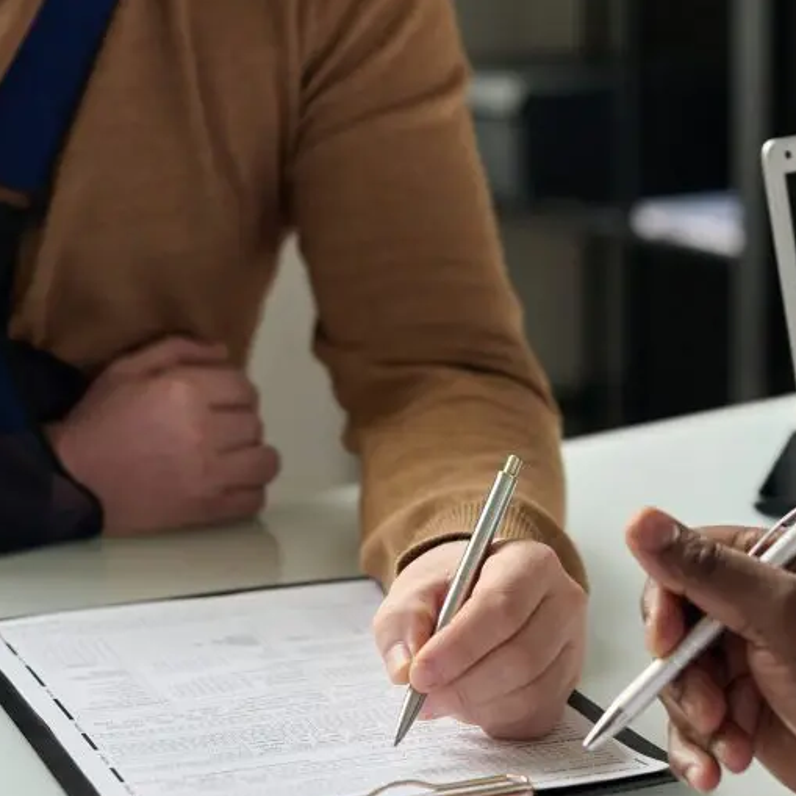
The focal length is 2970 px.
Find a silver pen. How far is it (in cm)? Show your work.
Pixel: (466, 573)
Endpoints: (394, 742), (516, 457)
Span in pixels = sqrt((516 - 394)^2 + (742 - 457)^2) = 310 px
Real span ≈ 13.6 cm
Depth = focal length * real span / span in pixels = 2970 * 13.6 / 310 = 130.3 cm
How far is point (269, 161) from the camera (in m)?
1.677
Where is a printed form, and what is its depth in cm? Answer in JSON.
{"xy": [250, 710], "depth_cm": 130.2}
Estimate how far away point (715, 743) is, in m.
1.224
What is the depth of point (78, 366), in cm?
167.7
